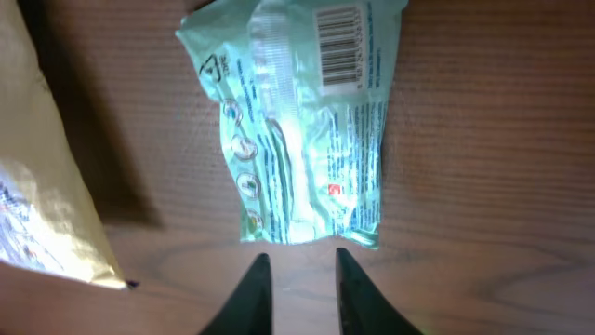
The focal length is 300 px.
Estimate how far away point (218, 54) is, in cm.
10.4
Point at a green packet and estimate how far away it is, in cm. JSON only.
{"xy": [294, 57], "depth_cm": 10.1}
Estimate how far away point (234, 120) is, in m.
0.115
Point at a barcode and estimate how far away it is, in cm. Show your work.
Pixel: (339, 26)
Edge pixels: (320, 51), (363, 47)
Apparent size = √((363 - 320)² + (51 - 47)²) = 43 px
Real size ≈ 1.5 cm
Distance = focal length · real size / apparent size = 300 · 1.5 / 43 = 10.5 cm
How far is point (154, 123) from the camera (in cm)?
15.2
